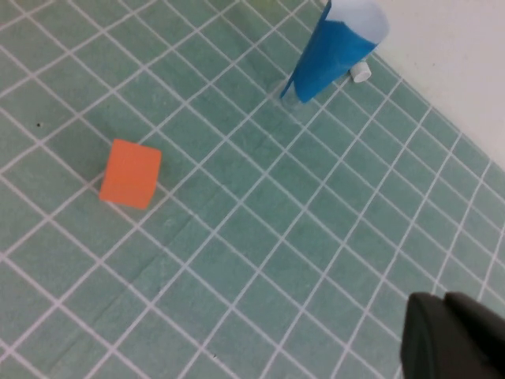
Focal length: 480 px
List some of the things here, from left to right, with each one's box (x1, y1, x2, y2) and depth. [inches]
- orange block: [99, 139, 162, 209], 13.8 in
- blue bottle: [280, 0, 389, 103], 15.0 in
- white bottle cap: [350, 61, 372, 83], 21.2 in

